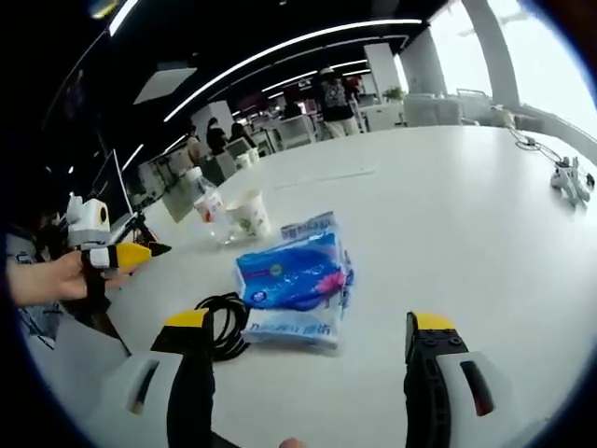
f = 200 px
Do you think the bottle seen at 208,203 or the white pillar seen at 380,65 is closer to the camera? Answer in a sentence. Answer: In the comparison between the bottle seen at 208,203 and the white pillar seen at 380,65, the closer to the camera is the bottle.
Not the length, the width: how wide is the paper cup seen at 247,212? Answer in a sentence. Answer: The paper cup seen at 247,212 measures 0.064 metres across.
